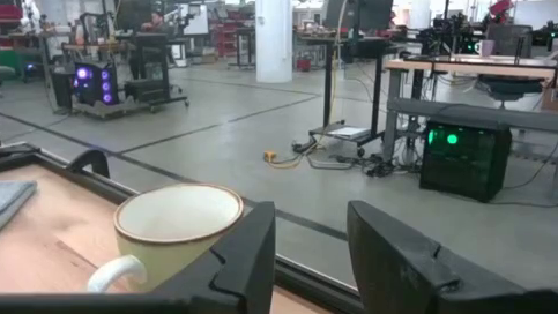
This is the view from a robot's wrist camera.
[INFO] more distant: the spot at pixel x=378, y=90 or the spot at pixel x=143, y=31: The spot at pixel x=143, y=31.
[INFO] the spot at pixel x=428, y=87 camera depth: 2.96 meters.
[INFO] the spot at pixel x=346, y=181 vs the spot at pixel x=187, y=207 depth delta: 2.37 meters.
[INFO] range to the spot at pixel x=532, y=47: 2.47 meters.
